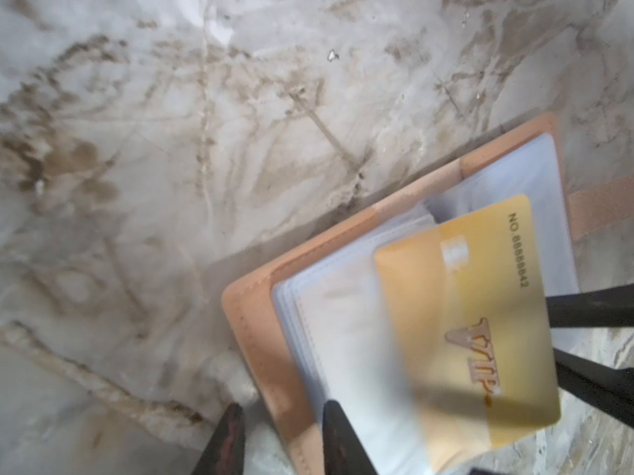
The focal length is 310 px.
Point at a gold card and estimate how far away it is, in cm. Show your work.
Position in the image: (460, 276)
Endpoints: (448, 221), (511, 442)
Size in pixels = sqrt((511 - 448)^2 + (442 - 221)^2) = 230 px
Actual size: about 8.0 cm
Distance from the camera = focal length * actual size / size in pixels = 310 * 8.0 / 230 = 10.8 cm
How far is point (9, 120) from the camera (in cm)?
7.2
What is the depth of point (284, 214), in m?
0.099
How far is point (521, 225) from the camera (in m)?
0.099
